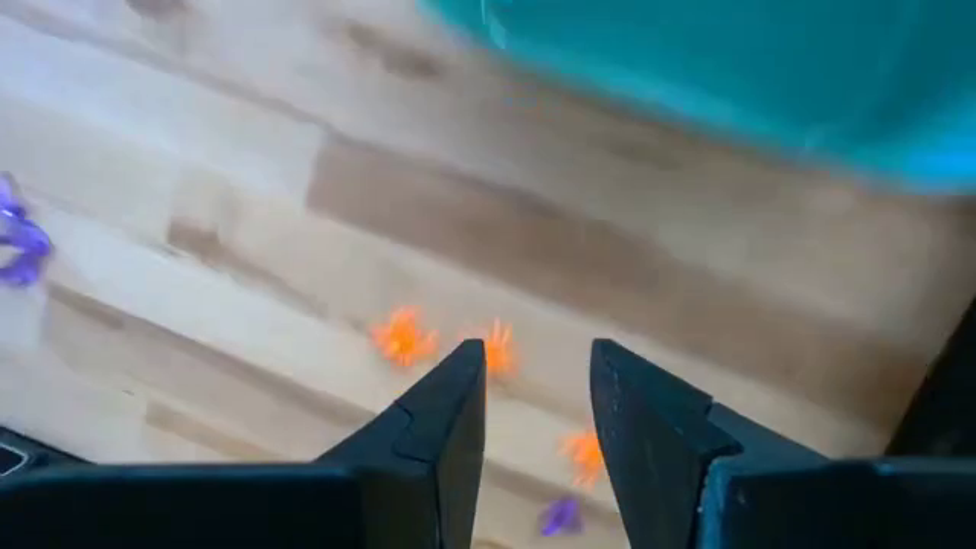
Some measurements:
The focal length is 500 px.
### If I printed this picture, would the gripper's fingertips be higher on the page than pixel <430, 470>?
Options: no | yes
yes

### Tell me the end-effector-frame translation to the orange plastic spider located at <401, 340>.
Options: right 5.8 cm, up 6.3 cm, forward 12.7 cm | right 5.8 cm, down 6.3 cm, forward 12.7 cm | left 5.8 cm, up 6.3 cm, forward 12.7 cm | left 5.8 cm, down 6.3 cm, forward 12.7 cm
left 5.8 cm, down 6.3 cm, forward 12.7 cm

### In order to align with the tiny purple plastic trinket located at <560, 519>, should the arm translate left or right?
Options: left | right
right

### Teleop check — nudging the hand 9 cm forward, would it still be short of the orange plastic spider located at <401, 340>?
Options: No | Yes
Yes

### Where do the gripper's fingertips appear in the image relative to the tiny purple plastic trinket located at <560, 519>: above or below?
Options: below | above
above

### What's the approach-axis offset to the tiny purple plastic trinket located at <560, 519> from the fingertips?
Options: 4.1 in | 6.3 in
4.1 in

